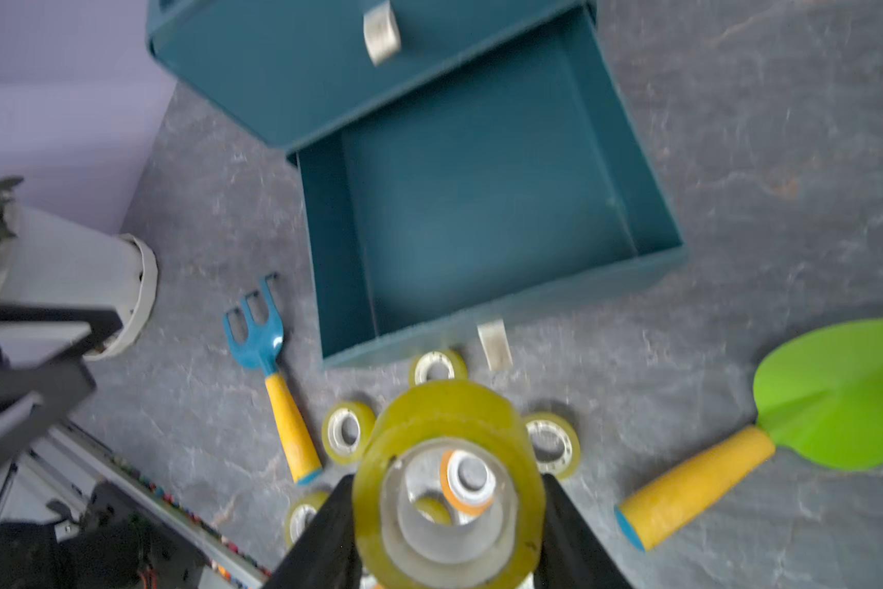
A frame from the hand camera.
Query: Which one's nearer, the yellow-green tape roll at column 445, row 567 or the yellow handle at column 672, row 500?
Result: yellow-green tape roll
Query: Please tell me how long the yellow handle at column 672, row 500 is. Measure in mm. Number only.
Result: 105
